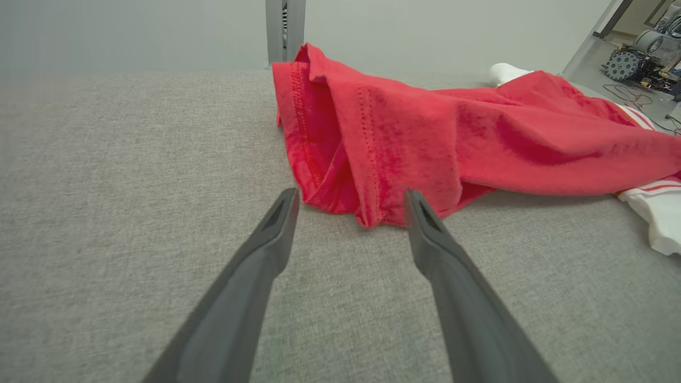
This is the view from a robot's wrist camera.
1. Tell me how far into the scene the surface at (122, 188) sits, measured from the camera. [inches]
~5.8 in.
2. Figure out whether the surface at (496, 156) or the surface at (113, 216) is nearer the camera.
The surface at (113, 216).
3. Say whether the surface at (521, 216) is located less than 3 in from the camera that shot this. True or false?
False.
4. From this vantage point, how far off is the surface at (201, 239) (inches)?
~5.2 in.
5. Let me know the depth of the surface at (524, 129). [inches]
~6.0 in.
